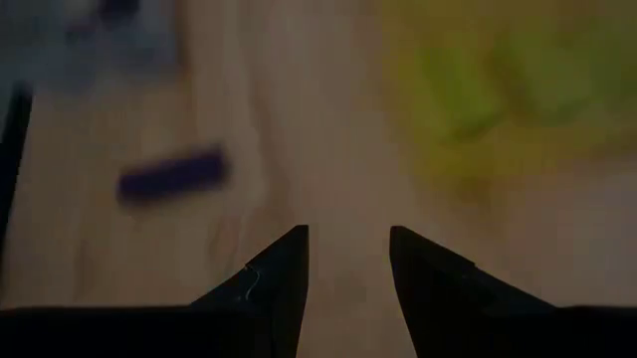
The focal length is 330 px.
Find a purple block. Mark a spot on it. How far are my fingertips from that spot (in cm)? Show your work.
Where the fingertips would meet: at (352, 235), depth ~ 10.9 cm
Purple block: at (171, 174), depth ~ 24.8 cm
Forward = object depth - fingertip depth = 24.8 - 10.9 = 13.9 cm
Right of the fingertips ~ -12.5 cm
Down from the fingertips ~ -2.3 cm
Straight-line distance = sqrt(forward**2 + right**2 + down**2) = sqrt(13.9**2 + (-12.5)**2 + (-2.3)**2) = 18.8 cm
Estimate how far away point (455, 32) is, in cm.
27.4
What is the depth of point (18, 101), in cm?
30.3
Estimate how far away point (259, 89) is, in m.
0.276
